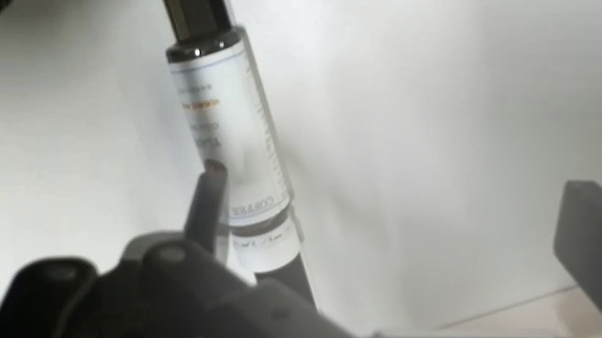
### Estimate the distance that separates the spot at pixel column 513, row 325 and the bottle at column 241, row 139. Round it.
about 11 centimetres

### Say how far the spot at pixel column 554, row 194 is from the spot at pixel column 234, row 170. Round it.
about 10 centimetres

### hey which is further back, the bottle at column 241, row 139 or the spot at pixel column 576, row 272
the bottle at column 241, row 139

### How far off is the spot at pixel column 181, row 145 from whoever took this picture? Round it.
about 21 centimetres

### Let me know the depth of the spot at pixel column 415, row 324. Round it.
about 23 centimetres

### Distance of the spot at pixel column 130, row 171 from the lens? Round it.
about 21 centimetres

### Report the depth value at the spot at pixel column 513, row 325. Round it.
about 21 centimetres

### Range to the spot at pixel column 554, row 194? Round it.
about 20 centimetres

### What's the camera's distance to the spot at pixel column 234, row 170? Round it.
about 19 centimetres

